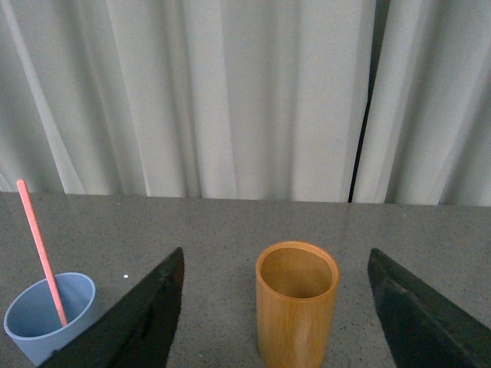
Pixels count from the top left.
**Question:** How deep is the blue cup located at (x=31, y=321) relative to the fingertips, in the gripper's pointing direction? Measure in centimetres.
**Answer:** About 13 cm along the axis.

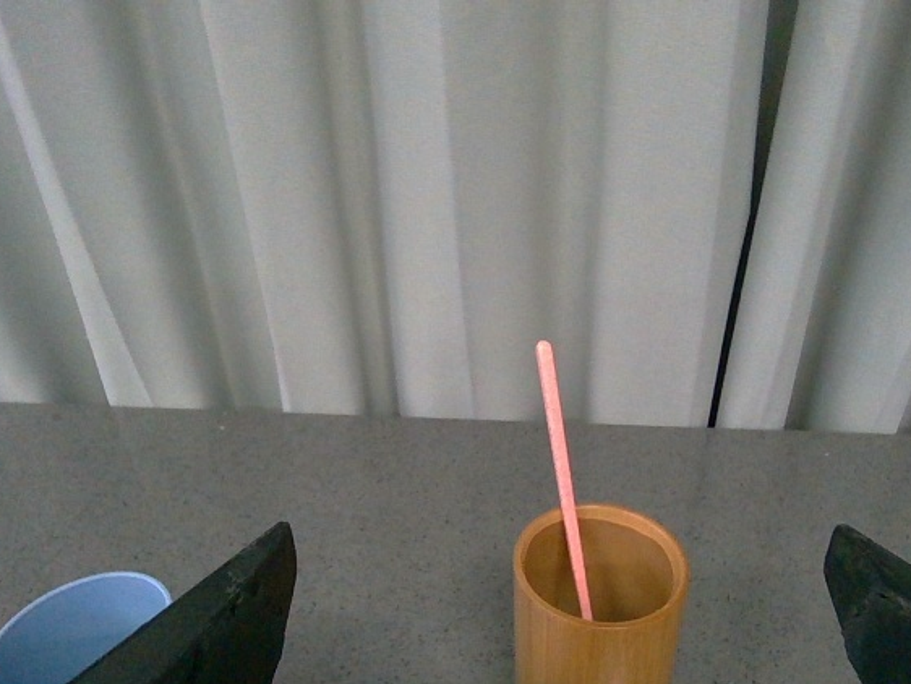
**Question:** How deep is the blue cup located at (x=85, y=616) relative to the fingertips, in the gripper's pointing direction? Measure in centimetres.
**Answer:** About 15 cm along the axis.

